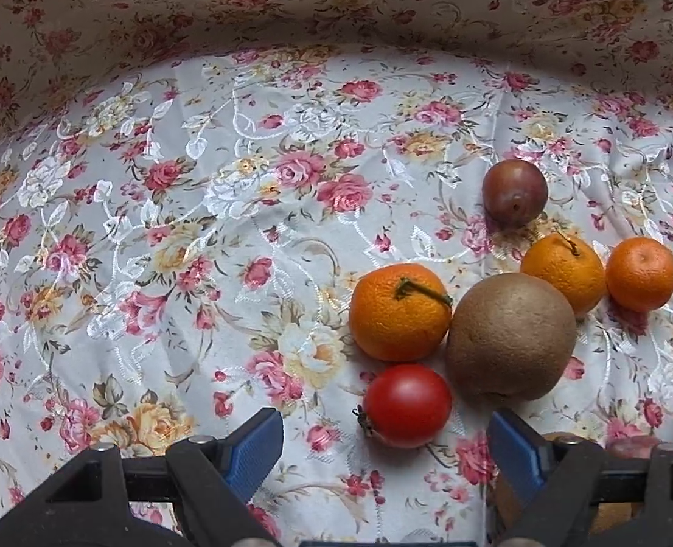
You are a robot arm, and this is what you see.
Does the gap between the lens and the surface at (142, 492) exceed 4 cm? Yes
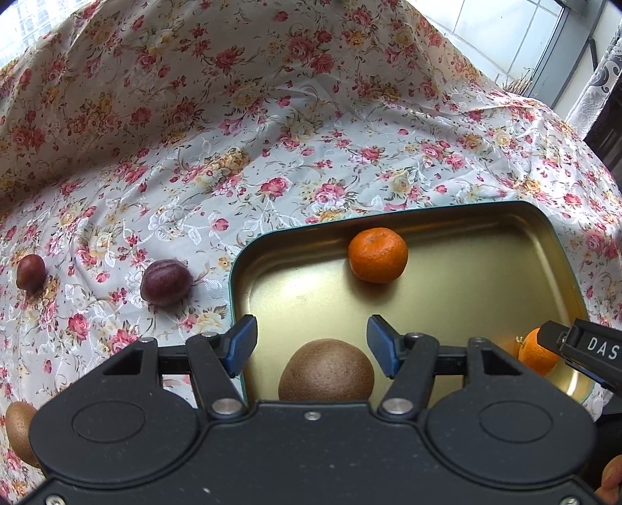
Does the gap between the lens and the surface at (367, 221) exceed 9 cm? Yes
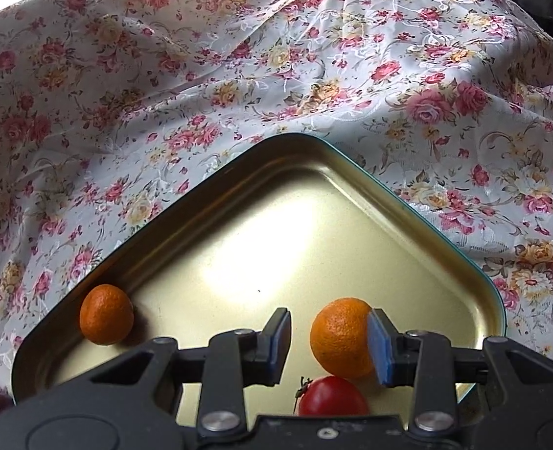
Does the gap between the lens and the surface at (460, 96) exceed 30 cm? No
